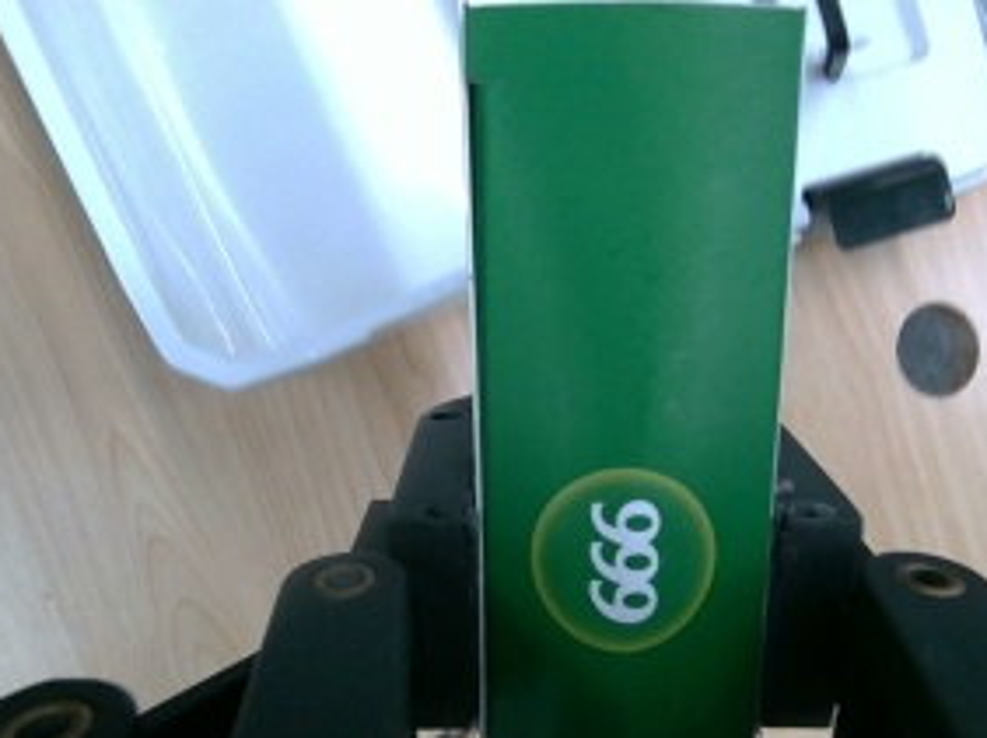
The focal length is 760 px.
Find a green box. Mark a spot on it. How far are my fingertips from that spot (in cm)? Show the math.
Where the fingertips would meet: at (590, 463), depth ≈ 11.2 cm
Green box: at (631, 96), depth ≈ 6.3 cm
Ahead = object depth - fingertip depth = 6.3 - 11.2 = -4.9 cm
Right of the fingertips ≈ 0.0 cm
Down from the fingertips ≈ -3.3 cm
Distance = sqrt(ahead^2 + right^2 + down^2) = sqrt((-4.9)^2 + 0.0^2 + (-3.3)^2) = 5.9 cm
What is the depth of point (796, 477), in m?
0.09
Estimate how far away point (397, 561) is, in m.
0.08
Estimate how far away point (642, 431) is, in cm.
6.9
